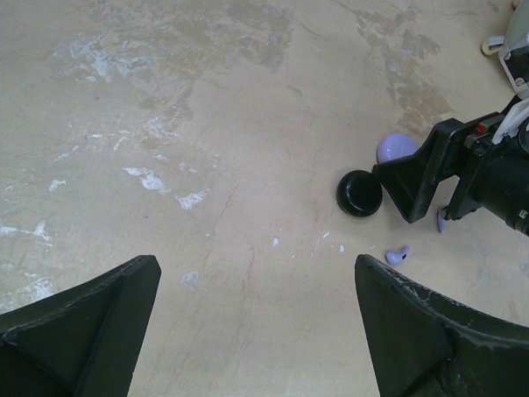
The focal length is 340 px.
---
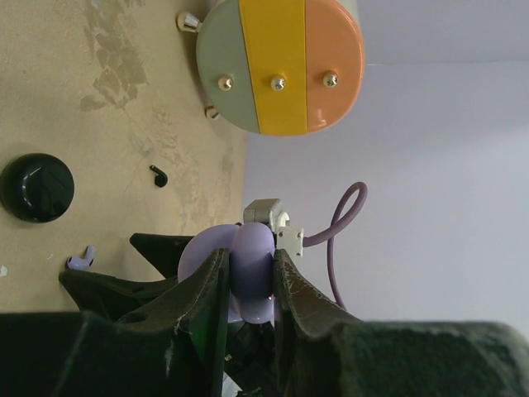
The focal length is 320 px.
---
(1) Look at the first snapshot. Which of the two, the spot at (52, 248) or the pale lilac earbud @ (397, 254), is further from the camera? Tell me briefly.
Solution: The pale lilac earbud @ (397, 254), I'd say.
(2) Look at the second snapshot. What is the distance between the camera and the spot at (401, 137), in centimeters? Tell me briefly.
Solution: It's roughly 81 centimeters from the lens.
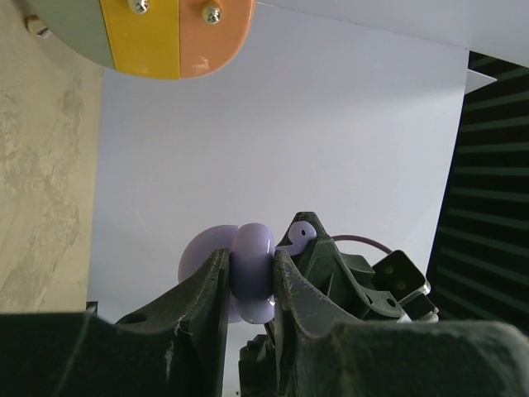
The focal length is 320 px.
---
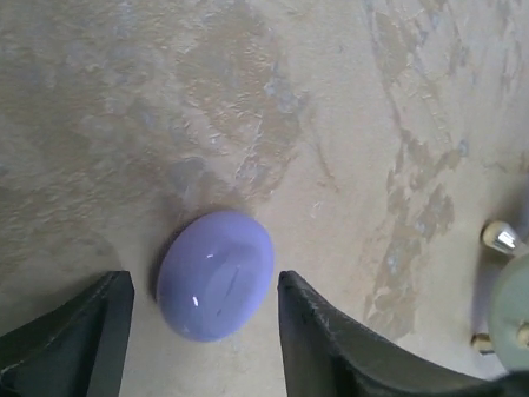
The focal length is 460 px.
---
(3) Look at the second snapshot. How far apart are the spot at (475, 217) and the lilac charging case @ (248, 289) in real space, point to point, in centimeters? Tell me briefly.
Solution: Just about 81 centimeters.
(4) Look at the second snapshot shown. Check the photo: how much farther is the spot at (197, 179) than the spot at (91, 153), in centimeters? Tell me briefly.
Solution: Something like 25 centimeters.
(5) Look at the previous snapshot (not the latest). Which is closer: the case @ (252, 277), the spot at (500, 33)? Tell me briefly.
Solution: the case @ (252, 277)
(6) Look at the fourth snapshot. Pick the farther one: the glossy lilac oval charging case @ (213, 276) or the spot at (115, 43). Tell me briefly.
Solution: Looks like the glossy lilac oval charging case @ (213, 276).
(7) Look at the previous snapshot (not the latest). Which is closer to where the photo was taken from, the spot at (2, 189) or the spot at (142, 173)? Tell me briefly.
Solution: That would be the spot at (2, 189).
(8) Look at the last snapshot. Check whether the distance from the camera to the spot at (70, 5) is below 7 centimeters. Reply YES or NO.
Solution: NO.
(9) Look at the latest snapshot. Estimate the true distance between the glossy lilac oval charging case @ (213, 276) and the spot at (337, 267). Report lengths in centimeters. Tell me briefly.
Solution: Somewhere around 12 centimeters.
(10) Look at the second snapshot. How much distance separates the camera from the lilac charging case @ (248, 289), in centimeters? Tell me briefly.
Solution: Around 14 centimeters.
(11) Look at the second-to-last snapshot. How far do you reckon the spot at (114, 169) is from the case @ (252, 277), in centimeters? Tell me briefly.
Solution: About 66 centimeters apart.
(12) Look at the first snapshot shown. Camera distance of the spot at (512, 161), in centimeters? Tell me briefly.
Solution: Around 26 centimeters.
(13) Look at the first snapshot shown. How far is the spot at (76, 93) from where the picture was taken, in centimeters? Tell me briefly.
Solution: Its depth is about 30 centimeters.
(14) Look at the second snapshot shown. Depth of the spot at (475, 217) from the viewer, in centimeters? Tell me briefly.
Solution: The depth is 77 centimeters.
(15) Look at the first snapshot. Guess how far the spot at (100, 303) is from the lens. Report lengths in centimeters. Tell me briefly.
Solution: The spot at (100, 303) sits about 10 centimeters away.
